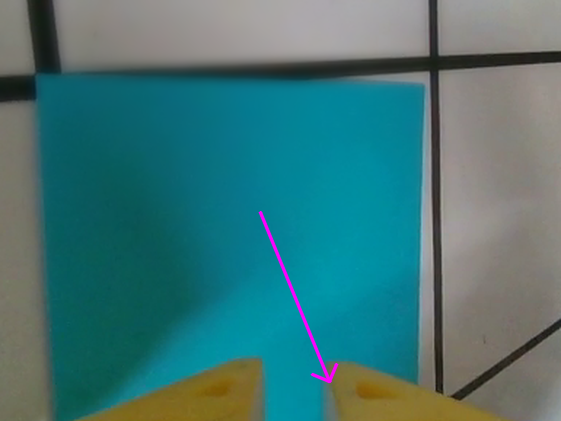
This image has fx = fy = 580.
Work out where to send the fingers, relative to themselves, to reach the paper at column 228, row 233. Left by 0.01 m, up by 0.01 m, forward by 0.03 m.
